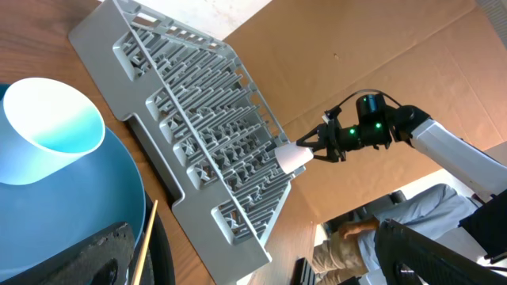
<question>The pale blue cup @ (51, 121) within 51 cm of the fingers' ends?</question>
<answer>Yes</answer>
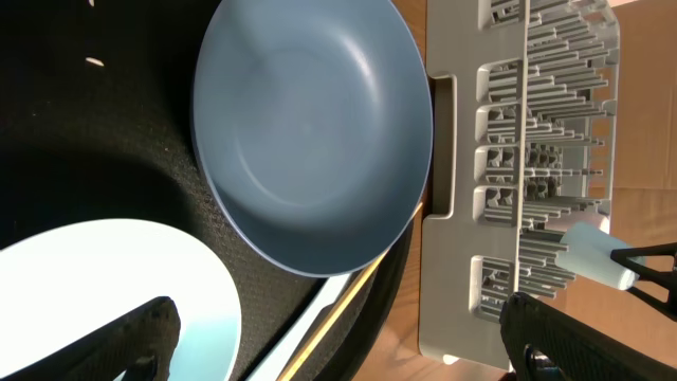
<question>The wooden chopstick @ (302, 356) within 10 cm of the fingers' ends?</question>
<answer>No</answer>
